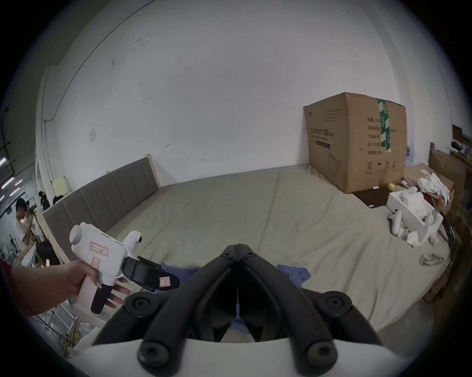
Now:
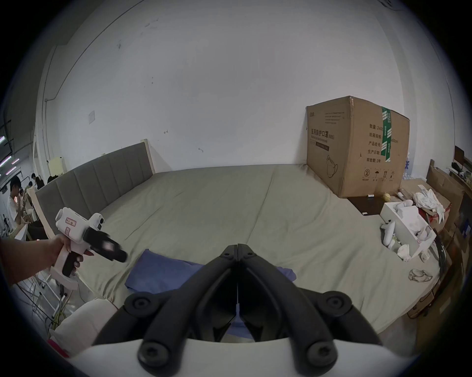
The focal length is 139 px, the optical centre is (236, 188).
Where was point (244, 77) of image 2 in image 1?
[239, 84]
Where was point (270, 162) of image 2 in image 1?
[273, 166]
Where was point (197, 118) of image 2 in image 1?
[197, 129]
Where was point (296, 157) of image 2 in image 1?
[299, 158]
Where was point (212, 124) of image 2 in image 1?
[213, 133]
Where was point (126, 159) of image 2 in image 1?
[131, 175]
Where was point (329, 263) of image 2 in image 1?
[341, 259]
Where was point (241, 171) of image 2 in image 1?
[246, 177]
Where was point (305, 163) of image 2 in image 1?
[308, 163]
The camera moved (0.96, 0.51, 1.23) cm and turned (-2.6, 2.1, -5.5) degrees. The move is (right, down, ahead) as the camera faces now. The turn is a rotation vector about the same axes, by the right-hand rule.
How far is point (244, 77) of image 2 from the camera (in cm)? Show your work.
In image 1: (239, 84)
Lens distortion: too large to triangulate
Depth ≈ 87.3 cm
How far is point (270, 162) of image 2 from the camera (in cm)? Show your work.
In image 1: (273, 166)
Lens distortion: small
Corrected for the turn = (273, 166) rotated by (2.6, -2.1, 5.5) degrees = (270, 163)
Shift in y = 163 − 162 = 1 px, too small to triangulate
Depth ≈ 116.4 cm
